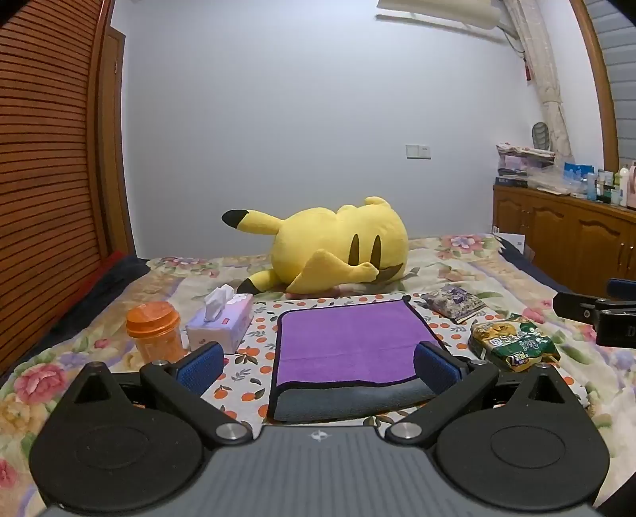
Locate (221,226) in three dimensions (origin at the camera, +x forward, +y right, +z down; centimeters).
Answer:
(182.5, -64.5, -31.9)

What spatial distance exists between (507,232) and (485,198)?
0.997 ft

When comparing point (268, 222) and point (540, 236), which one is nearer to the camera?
point (268, 222)

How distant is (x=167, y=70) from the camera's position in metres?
1.437

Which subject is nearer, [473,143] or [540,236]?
[540,236]

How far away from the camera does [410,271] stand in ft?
2.989

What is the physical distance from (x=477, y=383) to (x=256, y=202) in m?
1.838

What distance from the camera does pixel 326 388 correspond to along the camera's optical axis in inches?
14.64

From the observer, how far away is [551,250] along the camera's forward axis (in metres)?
1.269

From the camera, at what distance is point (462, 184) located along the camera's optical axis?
1798 mm

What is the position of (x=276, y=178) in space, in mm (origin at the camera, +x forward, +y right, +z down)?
(1749, -277, -601)

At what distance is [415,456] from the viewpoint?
5.3cm

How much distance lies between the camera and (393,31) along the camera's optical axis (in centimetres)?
143.7

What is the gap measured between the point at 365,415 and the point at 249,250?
1662 mm

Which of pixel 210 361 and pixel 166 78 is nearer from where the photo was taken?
pixel 210 361

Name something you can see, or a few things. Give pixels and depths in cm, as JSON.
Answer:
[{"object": "orange jar", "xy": [157, 332], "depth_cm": 34.4}, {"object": "green snack bag", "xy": [513, 344], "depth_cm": 40.2}, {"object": "purple snack bag", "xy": [453, 302], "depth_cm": 59.3}, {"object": "tissue box", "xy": [221, 324], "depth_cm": 49.6}, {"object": "wooden cabinet", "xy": [565, 235], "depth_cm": 113.9}, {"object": "purple towel", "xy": [350, 342], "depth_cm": 52.6}]

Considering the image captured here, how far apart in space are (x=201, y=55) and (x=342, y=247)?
1739 millimetres

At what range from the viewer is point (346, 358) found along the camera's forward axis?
0.478 meters
